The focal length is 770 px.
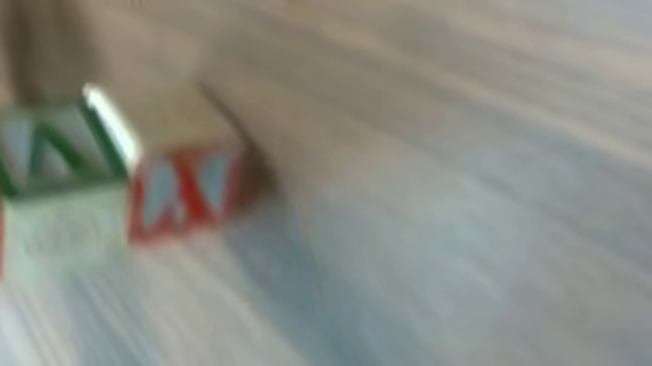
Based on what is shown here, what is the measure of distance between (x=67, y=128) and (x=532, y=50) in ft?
0.370

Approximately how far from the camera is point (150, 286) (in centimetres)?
26.1

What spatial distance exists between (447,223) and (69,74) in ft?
0.656

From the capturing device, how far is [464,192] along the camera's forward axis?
0.136 meters

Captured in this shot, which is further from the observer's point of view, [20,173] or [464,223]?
[20,173]

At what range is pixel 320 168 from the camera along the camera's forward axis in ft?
0.558

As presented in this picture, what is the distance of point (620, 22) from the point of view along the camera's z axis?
0.350 feet

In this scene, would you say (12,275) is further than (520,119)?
Yes

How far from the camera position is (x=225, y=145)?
0.189m

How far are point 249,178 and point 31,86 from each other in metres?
0.185

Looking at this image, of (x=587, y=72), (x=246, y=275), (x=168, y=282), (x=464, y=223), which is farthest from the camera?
(x=168, y=282)

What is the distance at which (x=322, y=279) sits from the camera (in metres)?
0.177

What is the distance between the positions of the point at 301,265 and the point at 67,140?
6.3 cm

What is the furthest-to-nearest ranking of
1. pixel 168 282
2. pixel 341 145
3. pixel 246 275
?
pixel 168 282
pixel 246 275
pixel 341 145

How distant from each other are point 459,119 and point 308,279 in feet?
0.211

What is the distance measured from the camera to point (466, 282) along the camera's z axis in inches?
5.51

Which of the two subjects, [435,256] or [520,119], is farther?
[435,256]

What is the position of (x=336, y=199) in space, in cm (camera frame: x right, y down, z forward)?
(0.2, 0.3, 16.7)

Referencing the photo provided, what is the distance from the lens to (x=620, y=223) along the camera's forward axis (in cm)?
11.3

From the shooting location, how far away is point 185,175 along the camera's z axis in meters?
0.186

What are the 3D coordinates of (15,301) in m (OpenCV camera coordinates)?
(-0.174, 0.066, 0.426)

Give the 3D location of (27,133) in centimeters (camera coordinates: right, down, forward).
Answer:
(-7.0, -1.2, 17.6)
